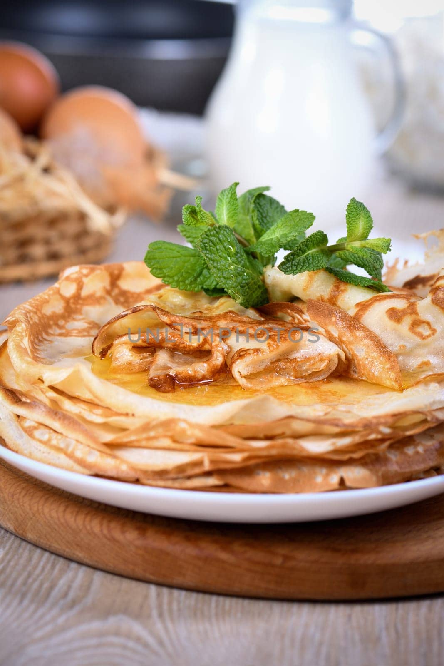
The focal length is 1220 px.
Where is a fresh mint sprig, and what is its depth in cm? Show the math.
Position in the image: (259, 244)
Endpoints: (147, 252), (389, 242)
Apparent size = sqrt((389 - 147)^2 + (252 - 242)^2) = 242 px
Physical size ≈ 10.3 cm
Distance from the camera = focal length * physical size / apparent size = 1220 * 10.3 / 242 = 51.9 cm
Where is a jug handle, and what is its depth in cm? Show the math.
Position in the image: (399, 88)
Endpoints: (377, 31), (392, 142)
Apparent size = sqrt((392 - 377)^2 + (142 - 31)^2) = 112 px
Physical size ≈ 8.2 cm
Distance from the camera = focal length * physical size / apparent size = 1220 * 8.2 / 112 = 89.3 cm
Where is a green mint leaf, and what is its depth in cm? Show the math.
Position in the image: (232, 267)
Endpoints: (207, 230), (258, 305)
Apparent size = sqrt((258 - 207)^2 + (305 - 230)^2) = 91 px
Physical size ≈ 3.8 cm
Distance from the camera = focal length * physical size / apparent size = 1220 * 3.8 / 91 = 50.9 cm
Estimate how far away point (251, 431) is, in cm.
43.7
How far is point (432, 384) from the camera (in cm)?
46.7
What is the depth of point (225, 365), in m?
0.49
